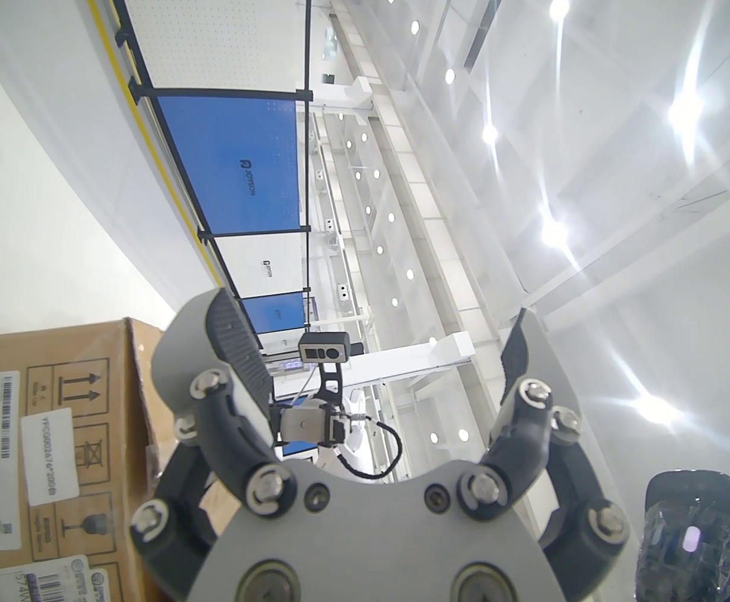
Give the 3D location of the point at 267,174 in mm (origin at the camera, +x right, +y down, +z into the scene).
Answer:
(-872, -1129, 2536)

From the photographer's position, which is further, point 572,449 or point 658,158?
point 658,158

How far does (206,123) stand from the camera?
2058mm

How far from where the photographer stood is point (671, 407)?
2909 mm

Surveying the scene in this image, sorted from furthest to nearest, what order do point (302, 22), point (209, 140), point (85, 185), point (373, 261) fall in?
point (373, 261) > point (209, 140) > point (302, 22) > point (85, 185)

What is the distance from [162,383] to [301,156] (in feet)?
8.978

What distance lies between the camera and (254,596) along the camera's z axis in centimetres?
4.7

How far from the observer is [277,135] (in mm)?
2236

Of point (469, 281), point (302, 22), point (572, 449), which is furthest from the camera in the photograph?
point (469, 281)

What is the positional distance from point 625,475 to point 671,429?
935 mm

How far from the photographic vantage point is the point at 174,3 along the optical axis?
4.731 feet

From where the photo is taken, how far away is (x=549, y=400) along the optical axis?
0.074 meters

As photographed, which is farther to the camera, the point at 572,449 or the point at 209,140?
the point at 209,140

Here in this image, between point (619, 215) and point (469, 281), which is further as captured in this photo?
point (469, 281)

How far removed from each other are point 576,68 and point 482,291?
364.7 centimetres

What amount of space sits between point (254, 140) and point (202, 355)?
264.7 centimetres

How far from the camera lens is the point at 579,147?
3588mm

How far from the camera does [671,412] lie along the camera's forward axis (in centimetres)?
290.4

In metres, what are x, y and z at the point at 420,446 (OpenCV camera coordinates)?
(1.305, 3.409, 6.608)

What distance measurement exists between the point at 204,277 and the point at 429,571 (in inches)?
137.08

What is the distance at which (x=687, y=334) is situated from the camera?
2.738 metres

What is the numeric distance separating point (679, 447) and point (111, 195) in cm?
566.5

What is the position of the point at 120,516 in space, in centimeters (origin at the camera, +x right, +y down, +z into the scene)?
(-13.5, 11.8, 15.2)
